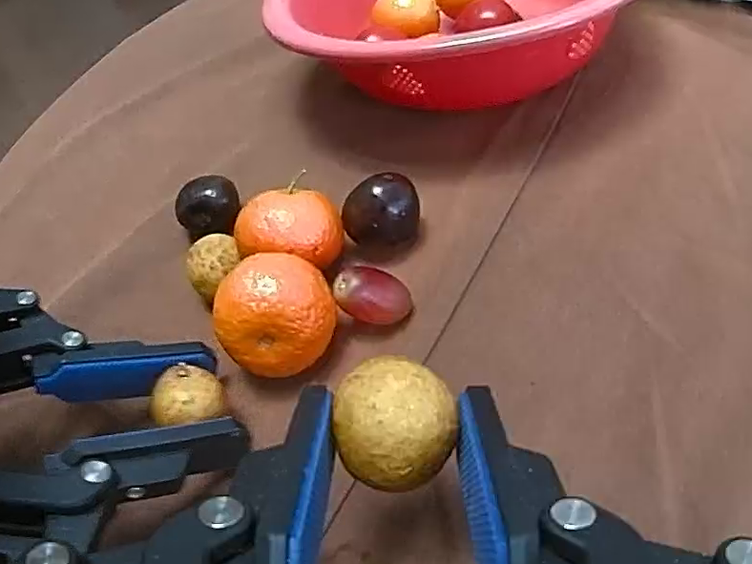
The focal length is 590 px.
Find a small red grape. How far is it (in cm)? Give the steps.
Position in the image: (373, 296)
Edges: (333, 279), (408, 317)
Apparent size = sqrt((408 - 333)^2 + (317 - 279)^2) = 84 px
True size ≈ 2.7 cm
Distance = focal length * true size / apparent size = 590 * 2.7 / 84 = 19.0 cm
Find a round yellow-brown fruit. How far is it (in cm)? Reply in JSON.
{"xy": [394, 425], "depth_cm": 10.8}
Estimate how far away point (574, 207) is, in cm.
21.0
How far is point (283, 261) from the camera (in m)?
0.180
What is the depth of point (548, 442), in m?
0.156
